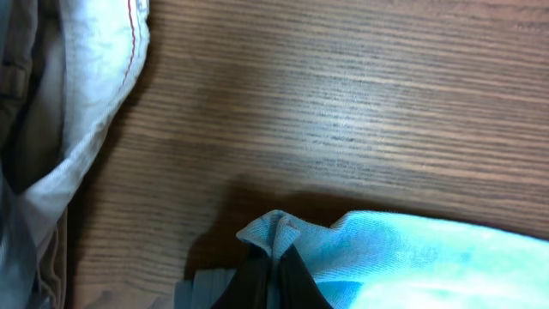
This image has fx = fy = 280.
### What's the depth of the spot at (172, 118) in this frame? Report lengths in cm.
about 14.3 cm

### What depth does the camera see the spot at (215, 274) at? Report lengths in cm.
about 15.3 cm

### Work out how far the spot at (202, 172) is from the camera's viewpoint. Report lengths in cm.
about 14.8 cm

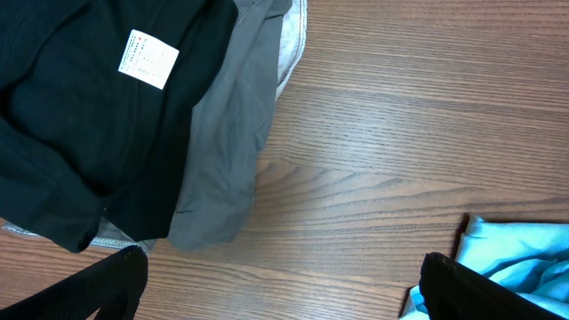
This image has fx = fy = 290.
### What's the depth of the spot at (467, 68) in this frame? Report lengths in cm.
about 31.5 cm

### What depth does the camera see the spot at (248, 264) at? Report lengths in cm.
about 33.3 cm

### Work out how far the spot at (348, 146) is from the camera's viewpoint. Report lengths in cm.
about 32.3 cm

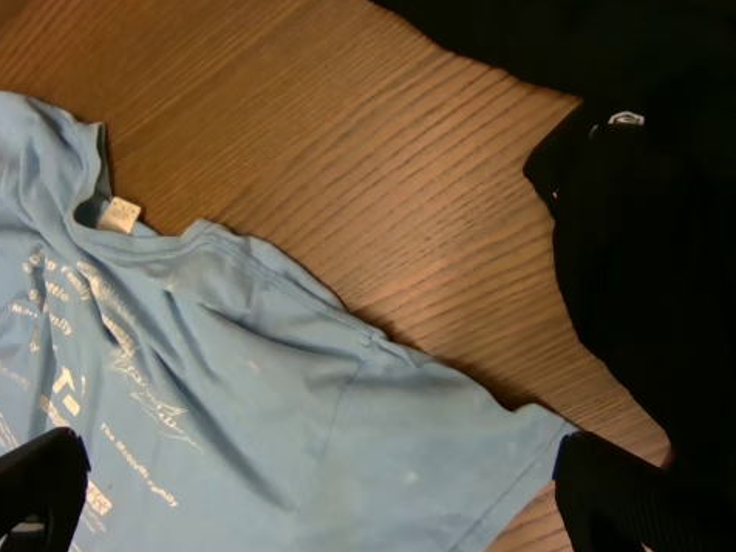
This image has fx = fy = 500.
### What's the depth of the spot at (594, 79) in this frame? Report lengths in cm.
about 30.0 cm

### What depth does the camera see the spot at (719, 27) at? Report lengths in cm.
about 27.6 cm

### Work out how far the spot at (497, 365) is from the camera's viewpoint. Report lengths in cm.
about 34.4 cm

